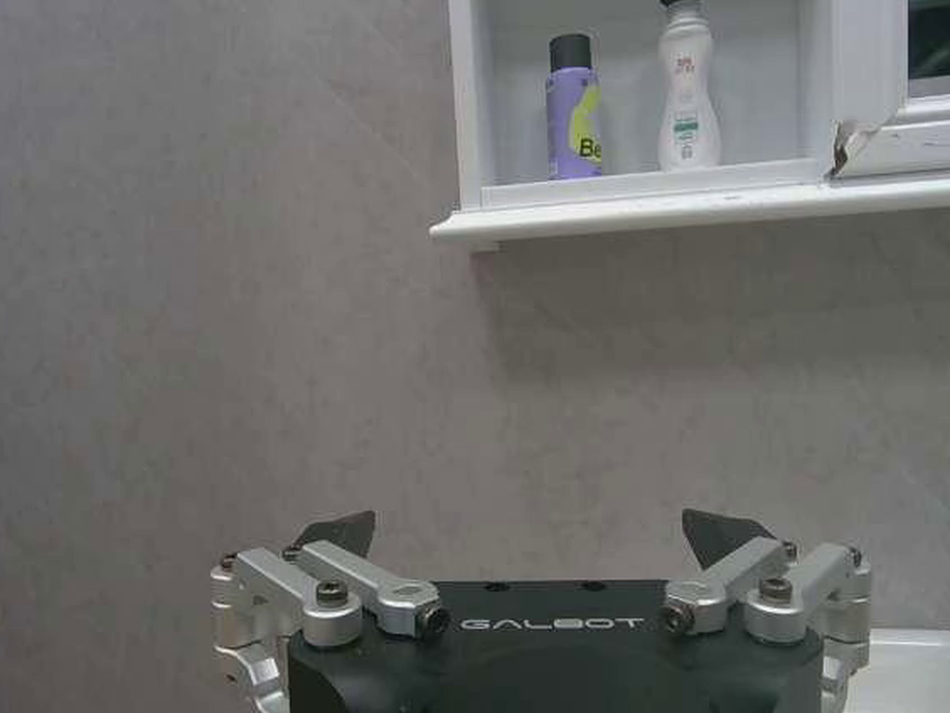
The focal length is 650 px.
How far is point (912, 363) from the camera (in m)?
0.550
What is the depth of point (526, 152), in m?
0.588
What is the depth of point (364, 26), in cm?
60.1
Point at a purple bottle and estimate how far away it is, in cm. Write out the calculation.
Pixel: (575, 108)
Endpoints: (571, 34), (575, 177)
Size in the image = sqrt((575 - 571)^2 + (177 - 34)^2) = 143 px
Actual size ≈ 11.2 cm
Distance from the camera = focal length * actual size / size in the image = 650 * 11.2 / 143 = 50.9 cm
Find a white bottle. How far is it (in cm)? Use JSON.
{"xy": [689, 81], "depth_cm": 50.2}
